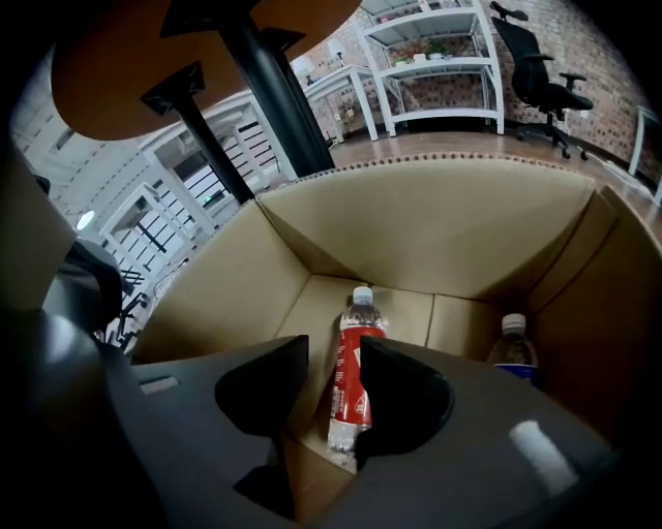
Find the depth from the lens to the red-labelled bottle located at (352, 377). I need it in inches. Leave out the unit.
5.7

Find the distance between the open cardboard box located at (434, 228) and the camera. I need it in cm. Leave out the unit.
13.8

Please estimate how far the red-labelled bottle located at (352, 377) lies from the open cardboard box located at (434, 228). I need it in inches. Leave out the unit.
7.0

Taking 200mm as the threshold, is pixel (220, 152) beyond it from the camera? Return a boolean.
true

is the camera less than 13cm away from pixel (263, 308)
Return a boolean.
false

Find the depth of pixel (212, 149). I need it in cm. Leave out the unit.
41.9

